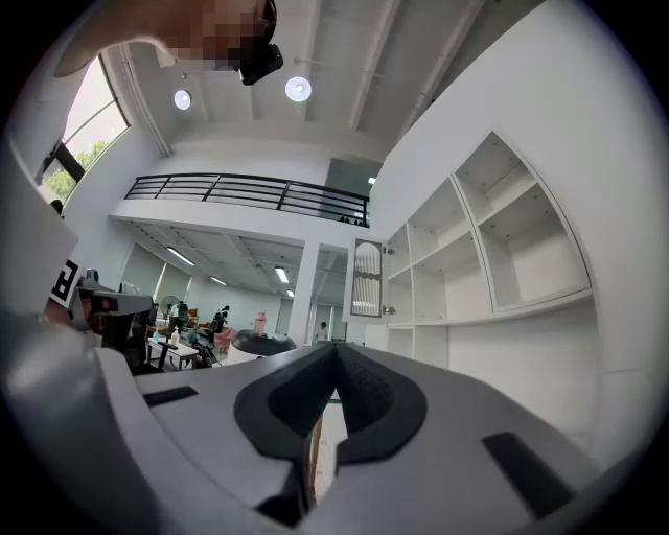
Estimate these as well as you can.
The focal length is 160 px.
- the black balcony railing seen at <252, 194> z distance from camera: 262.8cm
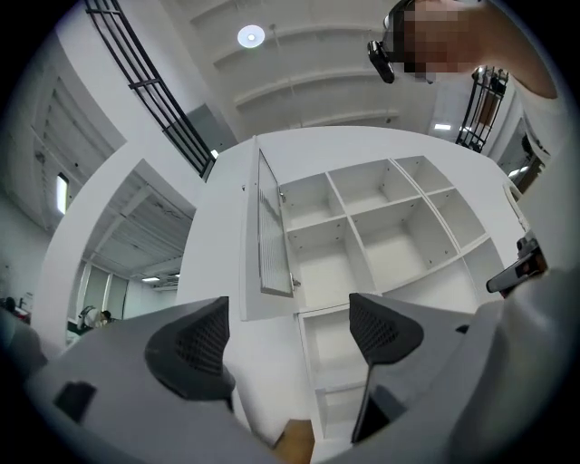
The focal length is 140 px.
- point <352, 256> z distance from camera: 61.7cm
